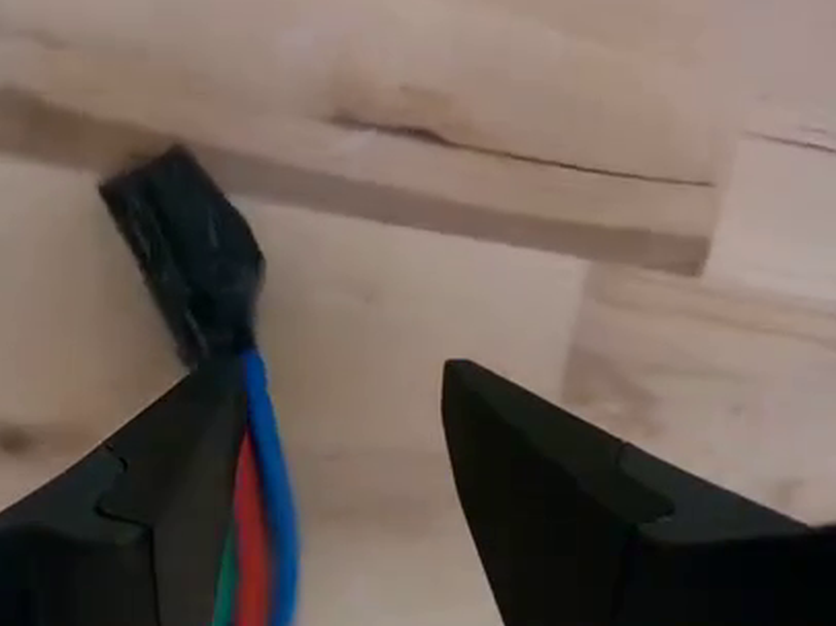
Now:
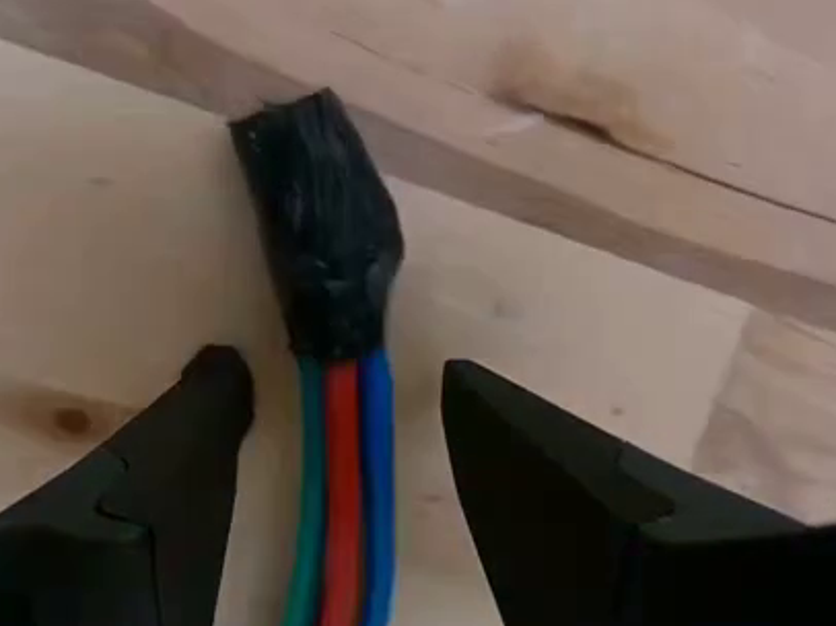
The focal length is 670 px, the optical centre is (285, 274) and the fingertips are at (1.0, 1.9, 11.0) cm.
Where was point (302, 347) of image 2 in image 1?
[192, 347]
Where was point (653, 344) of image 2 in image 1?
[507, 305]
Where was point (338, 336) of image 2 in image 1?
[219, 336]
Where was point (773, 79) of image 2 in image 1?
[574, 72]
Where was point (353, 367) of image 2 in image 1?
[236, 359]
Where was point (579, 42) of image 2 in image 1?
[400, 64]
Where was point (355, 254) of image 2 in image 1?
[221, 268]
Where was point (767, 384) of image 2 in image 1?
[612, 324]
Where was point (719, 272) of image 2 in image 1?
[555, 237]
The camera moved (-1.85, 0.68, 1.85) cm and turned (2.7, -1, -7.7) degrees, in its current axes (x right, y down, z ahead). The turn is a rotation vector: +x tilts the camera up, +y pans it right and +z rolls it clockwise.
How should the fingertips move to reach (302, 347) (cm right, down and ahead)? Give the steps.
In image 1: (192, 347)
Lens distortion: small
With the camera's turn undone = (192, 347) rotated by (-2.7, 1, 7.7) degrees = (192, 366)
Parallax in x = 192 - 302 = -110 px
Pixels from centre = 192 - 285 = -93 px
Depth = (focal length · move right - pixels from centre · move ahead) / parallax = (670 · (-1.85) - (-93) · 1.85) / (-110) = (-1239.5 - (-172.05)) / (-110) = -1067.45 / (-110) = 9.7 cm
Right of the camera = (x - centre x) · depth / focal length = (302 - 285) · 9.7 / 670 = 0.2 cm
Down from the camera = (y - centre y) · depth / focal length = (347 - 274) · 9.7 / 670 = 1.1 cm
Offset = (right, down, depth) - fingertips = (0.2, 1.1, 9.7) - (1.0, 1.9, 11.0) = (-0.8, -0.8, -1.3) cm
Between the fingers? maybe
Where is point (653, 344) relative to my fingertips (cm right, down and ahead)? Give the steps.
In image 1: (507, 305)
Lens distortion: small
With the camera's turn undone = (507, 305) rotated by (-2.7, 1, 7.7) degrees = (513, 368)
Parallax in x = 513 - 653 = -140 px
Pixels from centre = 513 - 285 = 228 px
Depth = (focal length · move right - pixels from centre · move ahead) / parallax = (670 · (-1.85) - 228 · 1.85) / (-140) = (-1239.5 - 421.8) / (-140) = -1661.3 / (-140) = 11.9 cm
Right of the camera = (x - centre x) · depth / focal length = (653 - 285) · 11.9 / 670 = 6.5 cm
Down from the camera = (y - centre y) · depth / focal length = (344 - 274) · 11.9 / 670 = 1.2 cm
Offset = (right, down, depth) - fingertips = (6.5, 1.2, 11.9) - (1.0, 1.9, 11.0) = (5.5, -0.7, 0.9) cm
Between the fingers? no
